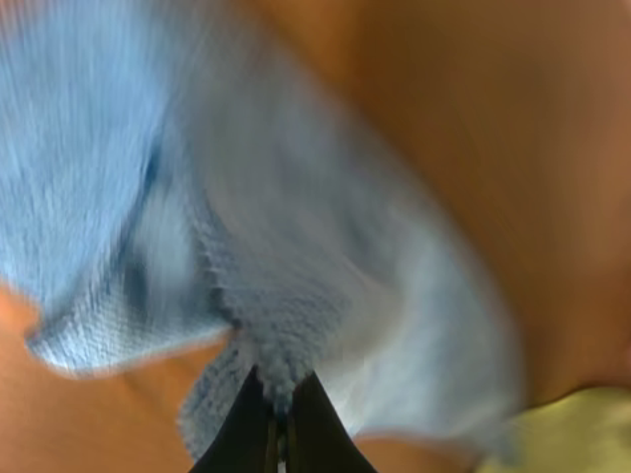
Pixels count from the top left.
Which one is more distant from the lens: the surface at <461, 177> or the surface at <587, 292>?
Answer: surface at <587, 292>
How far back from the lens is the surface at <594, 211>? (in millimetres) Digits only.
Answer: 288
From where this photo was taken, how far away is the surface at <403, 130>? (in millimetres) Digits only.
Answer: 212
Let me know the depth of the surface at <134, 274>. (in millimetres) Digits only.
Answer: 170
At what distance from the camera does the surface at <230, 71> appear? (in millimetres) Digits only.
Answer: 171
Measure the straight-line distance from the surface at <587, 292> to the surface at <230, 71>. (in millimetres) Digits only.
Answer: 272
depth of the surface at <286, 56>
(in millimetres) Digits only.
Answer: 179
